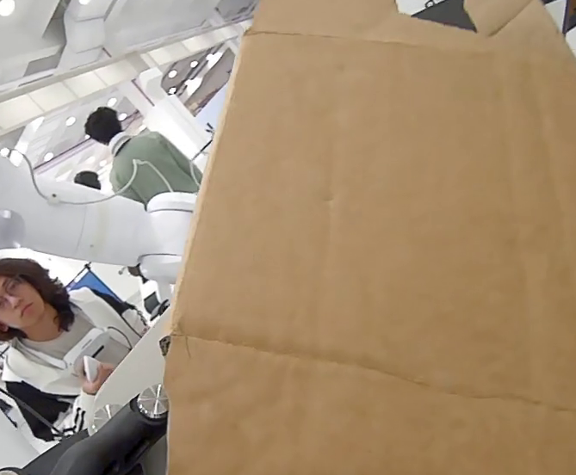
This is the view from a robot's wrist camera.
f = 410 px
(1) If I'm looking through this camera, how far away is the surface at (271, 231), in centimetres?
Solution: It's 7.4 centimetres away.
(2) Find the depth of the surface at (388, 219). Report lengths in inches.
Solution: 3.1 inches or so.
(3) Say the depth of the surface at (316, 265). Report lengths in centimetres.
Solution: Its depth is about 7.3 centimetres.
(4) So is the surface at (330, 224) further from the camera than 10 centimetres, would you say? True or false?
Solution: False.
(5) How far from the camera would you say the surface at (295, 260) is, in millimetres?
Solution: Around 73 millimetres.
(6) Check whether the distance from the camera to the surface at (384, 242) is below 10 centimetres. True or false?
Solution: True.
